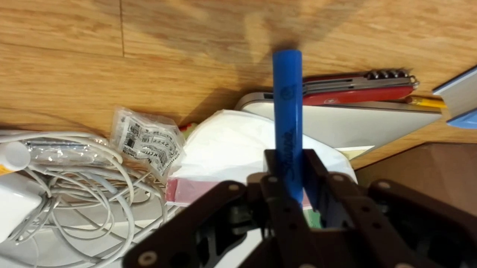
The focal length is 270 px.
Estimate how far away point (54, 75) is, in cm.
16.4
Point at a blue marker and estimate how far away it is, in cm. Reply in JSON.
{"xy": [287, 107], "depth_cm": 15.6}
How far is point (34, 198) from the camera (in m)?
0.26
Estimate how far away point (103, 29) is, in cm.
13.6
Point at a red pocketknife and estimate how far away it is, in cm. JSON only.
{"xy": [359, 96], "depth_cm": 20.1}
